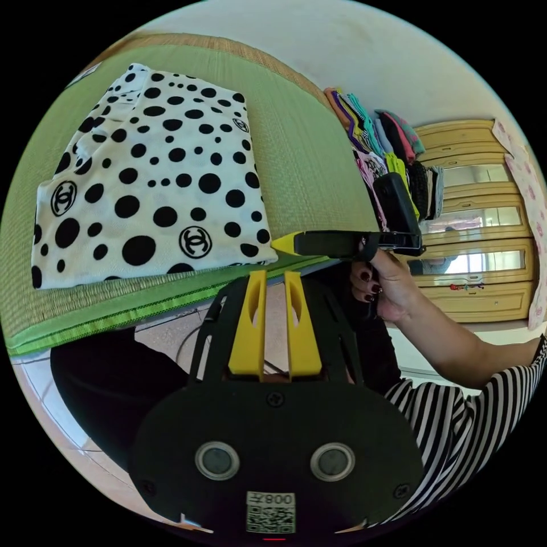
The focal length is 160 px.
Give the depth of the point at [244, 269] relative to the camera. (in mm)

291 mm

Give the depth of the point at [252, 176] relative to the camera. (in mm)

292 mm

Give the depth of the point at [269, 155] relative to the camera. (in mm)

359 mm

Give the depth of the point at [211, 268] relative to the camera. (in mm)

235 mm

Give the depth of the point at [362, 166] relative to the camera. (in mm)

887 mm

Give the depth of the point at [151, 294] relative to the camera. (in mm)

197 mm

